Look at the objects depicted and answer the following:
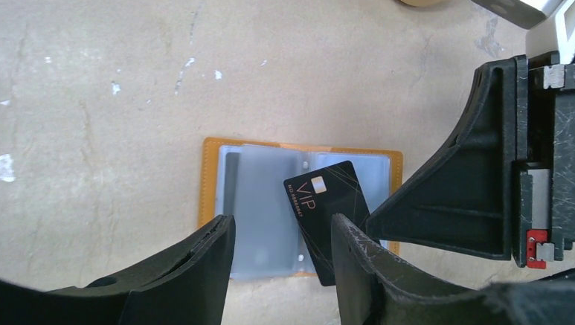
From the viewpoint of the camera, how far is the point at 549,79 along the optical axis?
0.407 feet

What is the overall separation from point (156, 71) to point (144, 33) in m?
0.03

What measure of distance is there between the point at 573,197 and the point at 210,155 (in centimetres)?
20.9

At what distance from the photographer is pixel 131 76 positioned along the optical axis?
228 millimetres

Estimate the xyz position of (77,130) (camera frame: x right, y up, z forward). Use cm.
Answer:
(-14.1, 2.1, 21.8)

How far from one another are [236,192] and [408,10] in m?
0.23

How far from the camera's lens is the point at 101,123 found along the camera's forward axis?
0.728 feet

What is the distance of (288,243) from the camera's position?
0.24 metres

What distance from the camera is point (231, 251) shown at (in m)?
0.14

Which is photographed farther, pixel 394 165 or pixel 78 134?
pixel 394 165

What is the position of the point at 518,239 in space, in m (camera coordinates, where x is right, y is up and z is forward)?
(0.111, -0.037, 0.148)

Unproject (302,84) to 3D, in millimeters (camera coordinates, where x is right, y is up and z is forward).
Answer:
(12, 63, 261)

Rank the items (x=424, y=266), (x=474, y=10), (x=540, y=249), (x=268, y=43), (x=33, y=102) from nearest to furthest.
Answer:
1. (x=540, y=249)
2. (x=33, y=102)
3. (x=268, y=43)
4. (x=424, y=266)
5. (x=474, y=10)

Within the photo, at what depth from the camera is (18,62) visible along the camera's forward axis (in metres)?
0.21

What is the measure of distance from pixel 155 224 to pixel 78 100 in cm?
9.8

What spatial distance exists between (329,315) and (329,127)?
0.15 metres

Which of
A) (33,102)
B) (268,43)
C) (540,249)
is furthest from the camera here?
(268,43)

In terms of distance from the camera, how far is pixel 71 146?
0.22 meters

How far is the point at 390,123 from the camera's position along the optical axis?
0.28 meters

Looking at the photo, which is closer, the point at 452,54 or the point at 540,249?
the point at 540,249

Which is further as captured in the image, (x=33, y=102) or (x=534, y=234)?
(x=33, y=102)

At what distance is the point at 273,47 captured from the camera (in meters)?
0.26

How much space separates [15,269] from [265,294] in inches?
6.43
